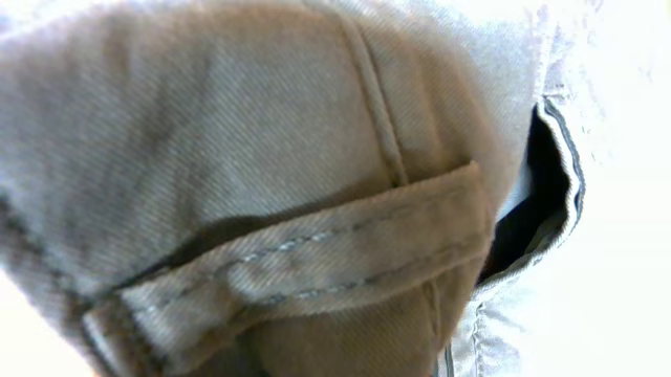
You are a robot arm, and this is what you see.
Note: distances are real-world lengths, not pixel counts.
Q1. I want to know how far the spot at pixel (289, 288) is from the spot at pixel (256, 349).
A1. My estimate is 1.2 cm.

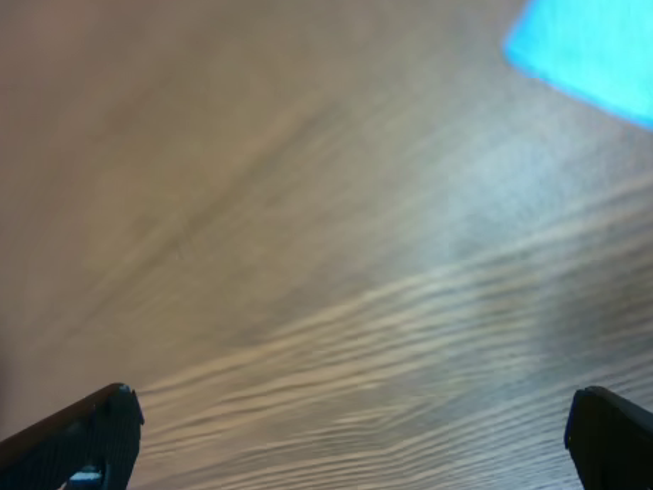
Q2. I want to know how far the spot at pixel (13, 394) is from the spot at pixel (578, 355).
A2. My estimate is 50.0 cm.

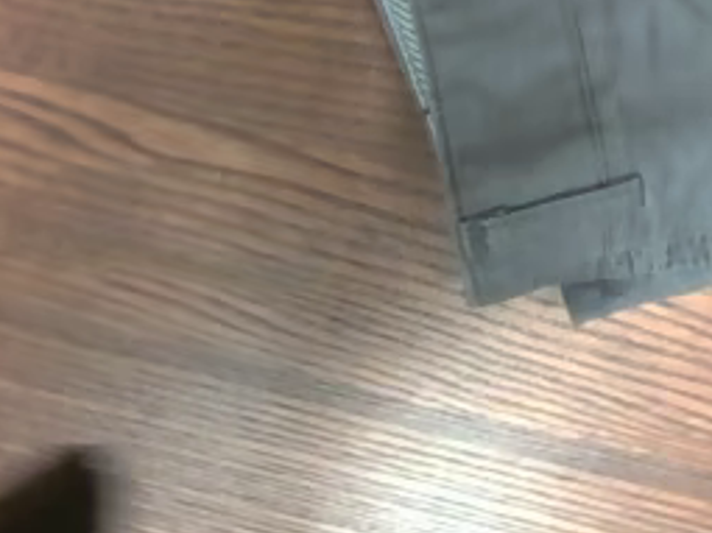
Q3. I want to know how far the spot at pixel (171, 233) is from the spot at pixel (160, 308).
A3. My estimate is 2.5 cm.

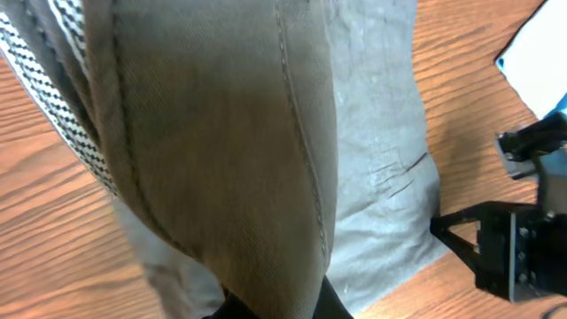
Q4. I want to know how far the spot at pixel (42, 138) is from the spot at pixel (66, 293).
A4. My estimate is 12.8 cm.

